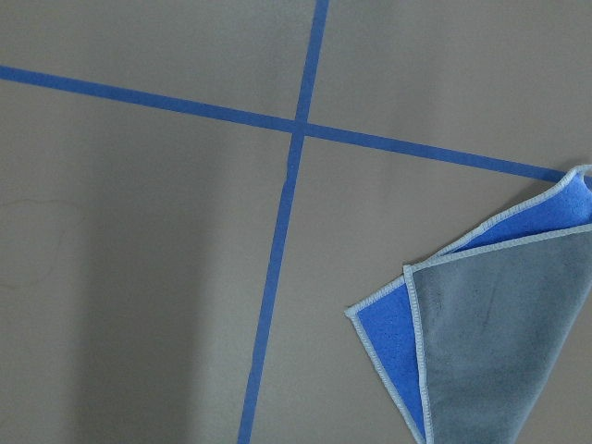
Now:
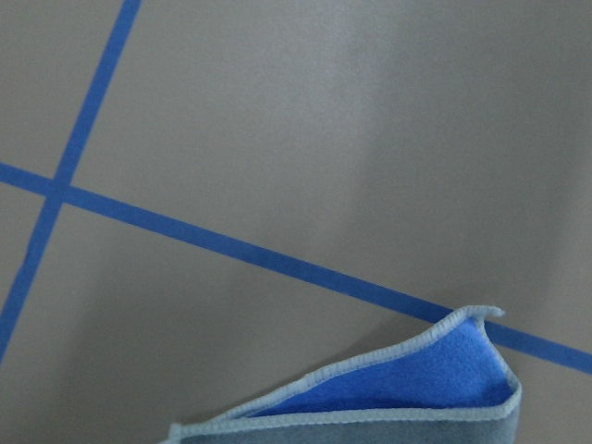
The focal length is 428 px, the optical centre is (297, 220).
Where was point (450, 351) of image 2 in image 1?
[571, 193]
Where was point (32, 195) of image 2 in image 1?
[283, 133]
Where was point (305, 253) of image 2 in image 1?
[470, 147]
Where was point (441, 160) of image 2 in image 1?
[548, 74]
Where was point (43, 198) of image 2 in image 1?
[290, 134]
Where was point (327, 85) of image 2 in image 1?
[469, 31]
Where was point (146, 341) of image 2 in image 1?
[377, 218]
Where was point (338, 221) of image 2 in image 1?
[488, 123]
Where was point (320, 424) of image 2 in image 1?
[496, 250]
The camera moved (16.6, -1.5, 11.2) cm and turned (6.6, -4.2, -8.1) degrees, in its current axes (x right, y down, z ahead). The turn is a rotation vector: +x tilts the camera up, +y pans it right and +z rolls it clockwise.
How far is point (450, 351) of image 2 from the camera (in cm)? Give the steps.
In image 1: (571, 193)
Lens distortion: small
Without the rotation = (571, 193) rotated by (-6.6, 4.2, 8.1) degrees = (616, 286)
Disparity in x = 616 − 450 = 166 px
Pixels from centre = 616 − 297 = 319 px
Depth = (focal length × move right − pixels from centre × move ahead) ÷ disparity = (428 × 16.6 − 319 × 11.2) ÷ 166 = (7104.8 − 3572.8) ÷ 166 = 3532 ÷ 166 = 21.3 cm
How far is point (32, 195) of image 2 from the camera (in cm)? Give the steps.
In image 1: (283, 133)
Lens distortion: small
Without the rotation = (283, 133) rotated by (-6.6, 4.2, 8.1) degrees = (323, 184)
Disparity in x = 323 − 32 = 291 px
Pixels from centre = 323 − 297 = 26 px
Depth = (focal length × move right − pixels from centre × move ahead) ÷ disparity = (428 × 16.6 − 26 × 11.2) ÷ 291 = (7104.8 − 291.2) ÷ 291 = 6813.6 ÷ 291 = 23.4 cm
